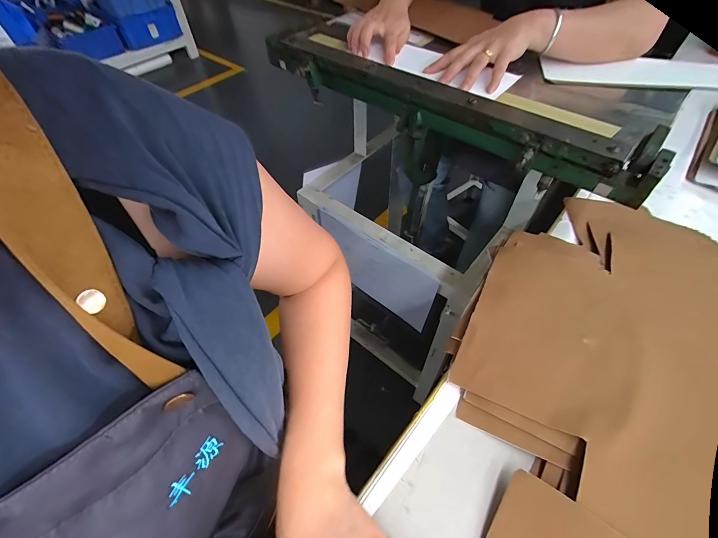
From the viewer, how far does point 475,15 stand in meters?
0.702

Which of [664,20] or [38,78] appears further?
[664,20]

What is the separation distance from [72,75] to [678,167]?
2.572 feet

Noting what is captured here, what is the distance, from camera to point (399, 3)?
1.963 feet

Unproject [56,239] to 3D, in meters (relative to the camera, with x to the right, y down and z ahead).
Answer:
(-0.122, -0.012, 0.135)

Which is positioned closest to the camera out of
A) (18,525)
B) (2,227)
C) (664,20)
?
(2,227)

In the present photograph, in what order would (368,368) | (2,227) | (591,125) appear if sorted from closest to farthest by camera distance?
(2,227)
(591,125)
(368,368)

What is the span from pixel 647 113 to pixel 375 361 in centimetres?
84.2

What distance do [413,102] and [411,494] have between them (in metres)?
0.495

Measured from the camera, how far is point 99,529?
172 mm

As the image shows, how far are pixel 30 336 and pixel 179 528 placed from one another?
5.83 inches

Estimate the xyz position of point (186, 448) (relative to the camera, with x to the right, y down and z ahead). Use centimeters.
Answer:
(-10.0, 10.4, 19.4)

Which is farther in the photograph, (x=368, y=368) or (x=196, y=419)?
(x=368, y=368)

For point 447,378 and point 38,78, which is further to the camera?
point 447,378

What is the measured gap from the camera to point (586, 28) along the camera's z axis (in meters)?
0.515

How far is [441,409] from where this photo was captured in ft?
1.120

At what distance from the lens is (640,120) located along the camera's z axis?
466 millimetres

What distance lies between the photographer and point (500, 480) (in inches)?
12.14

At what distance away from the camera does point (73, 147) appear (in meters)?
0.140

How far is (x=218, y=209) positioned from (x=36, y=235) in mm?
72

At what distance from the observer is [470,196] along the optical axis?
59.81 inches

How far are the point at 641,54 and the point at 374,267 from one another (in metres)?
0.578

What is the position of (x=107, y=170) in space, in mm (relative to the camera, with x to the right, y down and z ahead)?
(-107, -42, 143)
